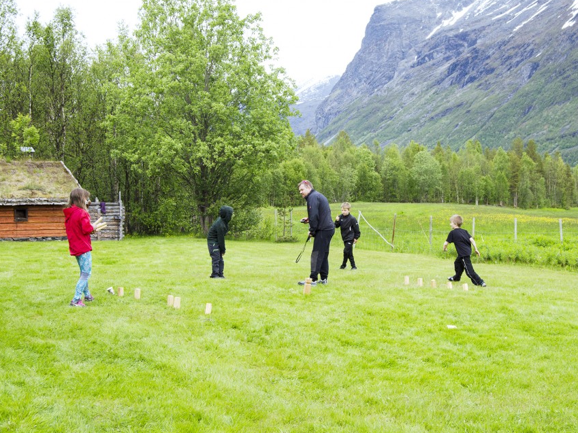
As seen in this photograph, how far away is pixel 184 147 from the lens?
95.3 ft

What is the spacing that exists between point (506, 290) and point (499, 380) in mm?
6302

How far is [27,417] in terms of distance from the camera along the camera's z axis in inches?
172

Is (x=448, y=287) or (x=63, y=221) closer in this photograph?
(x=448, y=287)

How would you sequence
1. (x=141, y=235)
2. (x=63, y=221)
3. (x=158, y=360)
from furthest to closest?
(x=141, y=235), (x=63, y=221), (x=158, y=360)

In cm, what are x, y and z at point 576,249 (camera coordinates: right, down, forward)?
(1251, 145, 1908)

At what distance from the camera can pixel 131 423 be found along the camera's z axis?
4404 mm

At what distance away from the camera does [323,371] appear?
18.9 feet

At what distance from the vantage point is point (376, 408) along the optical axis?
4.78m

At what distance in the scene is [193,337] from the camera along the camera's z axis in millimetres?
7027

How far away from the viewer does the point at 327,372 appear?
571 cm

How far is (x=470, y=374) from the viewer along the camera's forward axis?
5.66 meters

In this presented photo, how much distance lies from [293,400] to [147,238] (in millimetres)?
27261

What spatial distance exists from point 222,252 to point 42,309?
4.60 m

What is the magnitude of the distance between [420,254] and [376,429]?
810 inches

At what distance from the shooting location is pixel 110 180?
37.2 m

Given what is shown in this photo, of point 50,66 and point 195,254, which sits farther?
point 50,66

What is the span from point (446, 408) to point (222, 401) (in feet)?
7.91

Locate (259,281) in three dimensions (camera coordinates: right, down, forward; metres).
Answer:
(-0.77, 1.72, 11.82)

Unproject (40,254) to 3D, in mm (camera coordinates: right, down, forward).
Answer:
(-10636, 1627, 19390)

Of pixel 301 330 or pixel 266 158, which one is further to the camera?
pixel 266 158

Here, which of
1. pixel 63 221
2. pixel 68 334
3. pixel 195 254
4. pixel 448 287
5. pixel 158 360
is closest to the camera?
pixel 158 360

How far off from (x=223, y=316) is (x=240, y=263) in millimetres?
9266
